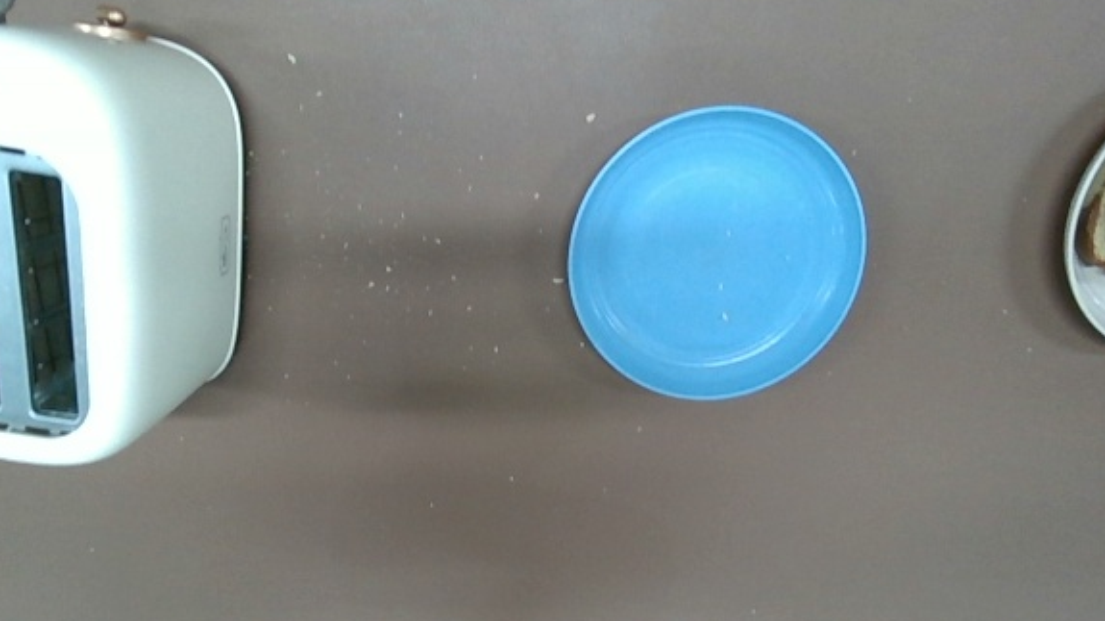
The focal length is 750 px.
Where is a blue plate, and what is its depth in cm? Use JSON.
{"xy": [721, 241], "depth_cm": 51.5}
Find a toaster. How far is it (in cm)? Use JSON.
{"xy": [72, 170], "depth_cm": 34.7}
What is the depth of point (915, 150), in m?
0.497
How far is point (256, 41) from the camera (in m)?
0.475
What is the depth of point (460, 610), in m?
0.638
